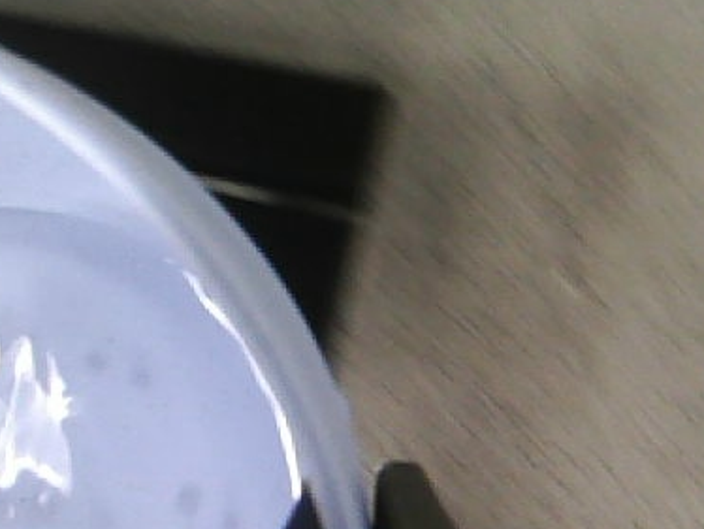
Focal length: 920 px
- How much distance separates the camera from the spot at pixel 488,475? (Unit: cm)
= 29.1
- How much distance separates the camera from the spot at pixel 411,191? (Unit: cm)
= 32.4
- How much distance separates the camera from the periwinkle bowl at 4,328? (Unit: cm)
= 14.7
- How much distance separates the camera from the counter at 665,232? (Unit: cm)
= 30.1
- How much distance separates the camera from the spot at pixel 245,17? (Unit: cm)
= 35.3
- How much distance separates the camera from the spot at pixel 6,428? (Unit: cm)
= 14.8
